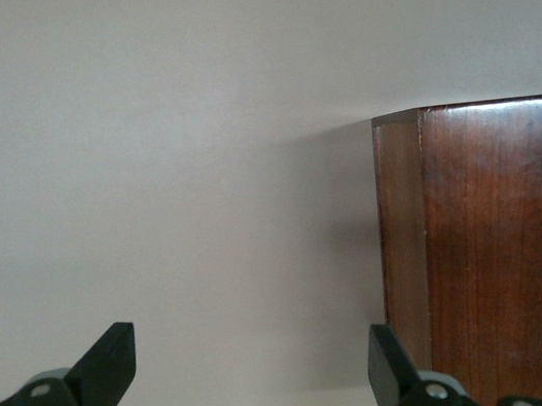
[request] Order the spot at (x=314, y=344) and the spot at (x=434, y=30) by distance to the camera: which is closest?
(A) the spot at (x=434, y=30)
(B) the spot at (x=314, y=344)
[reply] A
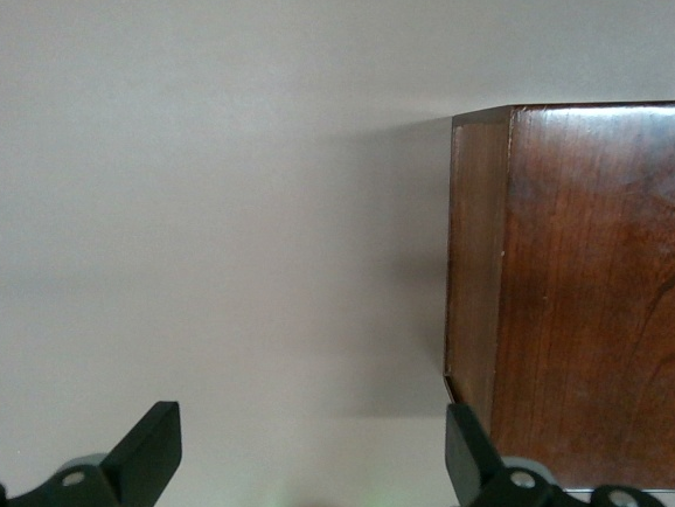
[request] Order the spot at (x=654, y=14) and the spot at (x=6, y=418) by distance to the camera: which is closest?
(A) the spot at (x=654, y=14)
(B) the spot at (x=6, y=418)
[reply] A
